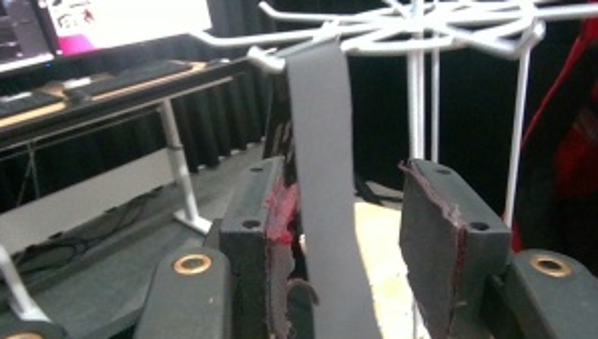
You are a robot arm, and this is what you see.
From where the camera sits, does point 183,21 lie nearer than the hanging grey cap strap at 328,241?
No.
